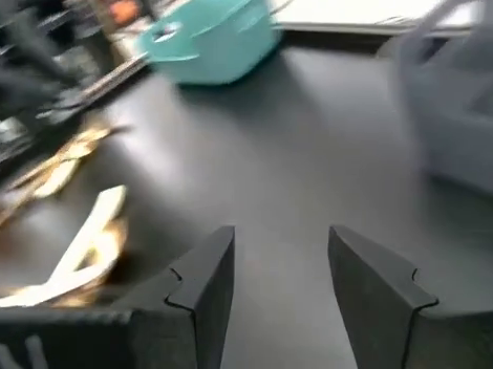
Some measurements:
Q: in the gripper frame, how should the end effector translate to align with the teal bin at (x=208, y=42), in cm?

left by 6.2 cm and up by 7.0 cm

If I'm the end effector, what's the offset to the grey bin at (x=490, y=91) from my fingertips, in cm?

right by 16.7 cm, up by 3.1 cm and forward by 16.2 cm

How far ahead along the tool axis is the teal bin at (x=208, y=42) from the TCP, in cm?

34.3 cm

